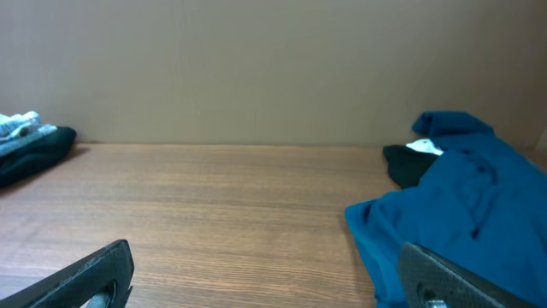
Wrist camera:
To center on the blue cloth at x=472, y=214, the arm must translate right.
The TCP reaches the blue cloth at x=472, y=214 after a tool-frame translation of 26.2 cm to the right, 15.1 cm down and 22.4 cm forward.
